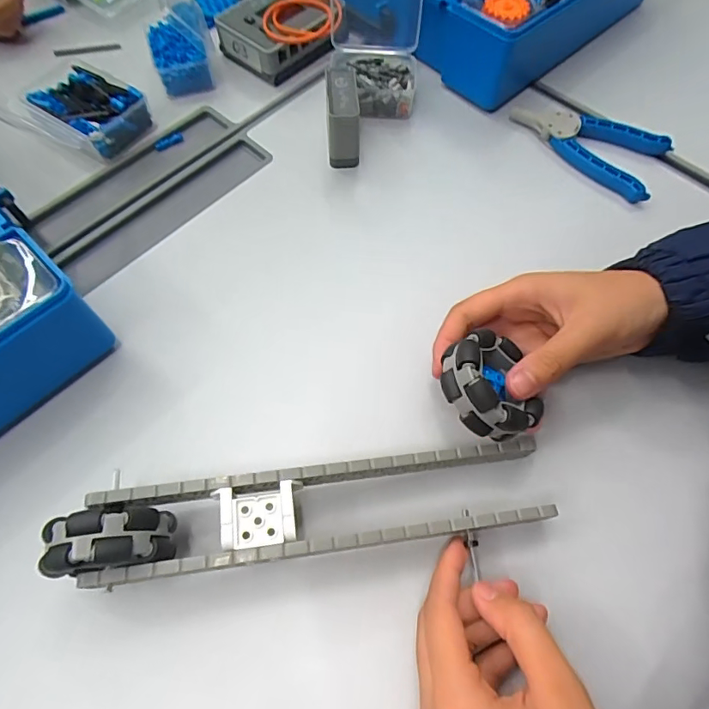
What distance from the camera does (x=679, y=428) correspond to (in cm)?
31.4

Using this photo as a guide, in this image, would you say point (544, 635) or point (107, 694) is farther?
point (107, 694)

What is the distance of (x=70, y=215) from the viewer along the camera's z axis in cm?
39.1

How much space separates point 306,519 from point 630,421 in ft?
0.72

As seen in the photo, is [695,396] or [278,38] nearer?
[695,396]

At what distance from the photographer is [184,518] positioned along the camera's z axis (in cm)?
28.6

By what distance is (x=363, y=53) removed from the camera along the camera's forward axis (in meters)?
0.42

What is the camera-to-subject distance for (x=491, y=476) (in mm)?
298

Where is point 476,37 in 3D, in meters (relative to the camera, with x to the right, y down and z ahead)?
(0.098, -0.255, 0.388)

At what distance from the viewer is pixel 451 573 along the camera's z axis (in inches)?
9.80

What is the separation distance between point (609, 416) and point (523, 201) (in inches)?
7.71

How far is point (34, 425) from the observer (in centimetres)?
30.3

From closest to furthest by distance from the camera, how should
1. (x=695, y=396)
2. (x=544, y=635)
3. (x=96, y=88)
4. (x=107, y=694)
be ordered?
1. (x=544, y=635)
2. (x=107, y=694)
3. (x=695, y=396)
4. (x=96, y=88)

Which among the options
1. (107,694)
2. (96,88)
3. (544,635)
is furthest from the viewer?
(96,88)

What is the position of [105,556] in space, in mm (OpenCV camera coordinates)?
(-116, 94, 224)

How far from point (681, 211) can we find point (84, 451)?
489 millimetres

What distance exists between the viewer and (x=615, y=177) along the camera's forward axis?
0.38 meters

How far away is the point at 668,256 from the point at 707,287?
29 mm

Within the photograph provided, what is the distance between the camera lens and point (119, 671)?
0.871ft

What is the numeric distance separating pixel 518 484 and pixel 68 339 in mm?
298

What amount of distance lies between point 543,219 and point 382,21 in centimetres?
23.2

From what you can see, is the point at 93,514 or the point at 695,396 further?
the point at 695,396

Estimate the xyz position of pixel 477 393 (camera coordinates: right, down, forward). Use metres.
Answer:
(0.064, 0.020, 0.251)
